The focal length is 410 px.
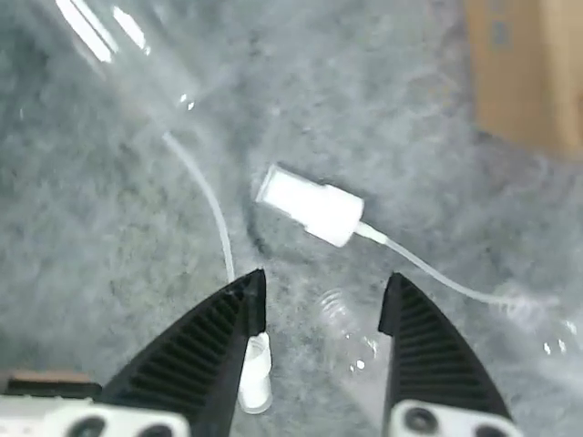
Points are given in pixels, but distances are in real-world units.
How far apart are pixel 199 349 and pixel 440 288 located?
143 mm

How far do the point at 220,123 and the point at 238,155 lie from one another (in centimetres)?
1.5

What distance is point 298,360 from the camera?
214mm

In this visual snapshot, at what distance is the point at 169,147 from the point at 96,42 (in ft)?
0.153

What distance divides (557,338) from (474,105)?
13.6 cm

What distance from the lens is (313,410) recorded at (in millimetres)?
227

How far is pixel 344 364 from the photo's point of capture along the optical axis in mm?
217

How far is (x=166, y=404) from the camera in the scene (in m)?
0.083

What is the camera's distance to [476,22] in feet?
0.496

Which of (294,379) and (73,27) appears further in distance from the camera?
(294,379)

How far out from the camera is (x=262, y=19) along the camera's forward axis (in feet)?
0.518

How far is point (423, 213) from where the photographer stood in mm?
192

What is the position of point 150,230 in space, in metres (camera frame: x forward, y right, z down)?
(0.185, -0.067, 0.005)

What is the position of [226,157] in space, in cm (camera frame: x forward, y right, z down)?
(17.5, -3.1, -2.6)

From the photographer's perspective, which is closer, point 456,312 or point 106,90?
point 106,90

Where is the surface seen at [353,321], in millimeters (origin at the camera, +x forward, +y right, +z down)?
(208, 28, 52)

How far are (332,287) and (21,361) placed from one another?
160 mm

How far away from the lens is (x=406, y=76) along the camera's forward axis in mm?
170

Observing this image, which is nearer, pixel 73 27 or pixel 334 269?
pixel 73 27

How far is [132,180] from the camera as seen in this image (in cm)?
17.6

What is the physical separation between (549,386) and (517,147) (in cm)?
14.1
